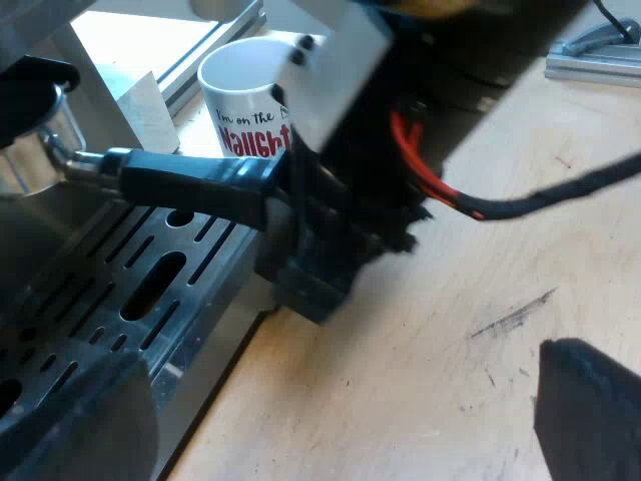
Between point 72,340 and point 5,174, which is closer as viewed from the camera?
point 5,174

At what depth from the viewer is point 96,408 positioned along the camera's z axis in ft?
0.304

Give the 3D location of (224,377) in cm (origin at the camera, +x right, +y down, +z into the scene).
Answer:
(-6.6, 7.7, 38.7)

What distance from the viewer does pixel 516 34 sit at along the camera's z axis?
17.7 centimetres

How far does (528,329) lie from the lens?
15.08 inches

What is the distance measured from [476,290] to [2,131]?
0.955ft

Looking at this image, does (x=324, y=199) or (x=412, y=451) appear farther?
(x=412, y=451)

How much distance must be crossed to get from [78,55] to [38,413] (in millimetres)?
350

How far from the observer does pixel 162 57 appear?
691 millimetres

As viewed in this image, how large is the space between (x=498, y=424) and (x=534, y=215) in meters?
0.173

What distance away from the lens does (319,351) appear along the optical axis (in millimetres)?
391

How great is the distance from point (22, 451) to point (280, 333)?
326mm

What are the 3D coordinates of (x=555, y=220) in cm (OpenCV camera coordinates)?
(16.5, -2.5, 44.3)

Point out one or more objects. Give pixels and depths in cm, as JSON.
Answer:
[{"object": "white mug", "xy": [245, 96], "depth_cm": 44.0}, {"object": "desk", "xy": [450, 371], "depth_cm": 36.9}, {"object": "slotted drip tray", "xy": [130, 290], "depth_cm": 37.1}, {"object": "holder", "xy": [96, 166], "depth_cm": 28.3}, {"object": "espresso machine", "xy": [26, 40], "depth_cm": 22.5}]

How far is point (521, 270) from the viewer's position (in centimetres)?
41.6

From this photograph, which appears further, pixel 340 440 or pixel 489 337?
pixel 489 337

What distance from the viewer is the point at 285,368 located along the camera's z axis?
1.265ft

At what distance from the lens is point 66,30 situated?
0.374 m
